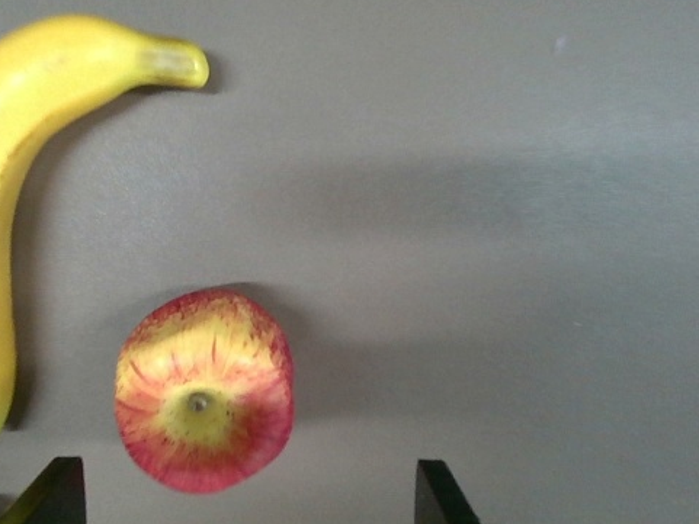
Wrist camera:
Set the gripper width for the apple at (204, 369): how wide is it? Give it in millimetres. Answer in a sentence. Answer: For the apple at (204, 369), the width is 61 millimetres.
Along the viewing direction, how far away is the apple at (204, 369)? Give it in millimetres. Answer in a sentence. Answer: The distance between the lens and the apple at (204, 369) is 189 millimetres.
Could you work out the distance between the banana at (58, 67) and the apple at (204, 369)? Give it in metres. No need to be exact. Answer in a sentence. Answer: Between the banana at (58, 67) and the apple at (204, 369), the distance is 0.12 metres.
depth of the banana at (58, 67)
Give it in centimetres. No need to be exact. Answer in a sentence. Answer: The distance between the lens and the banana at (58, 67) is 21 centimetres.
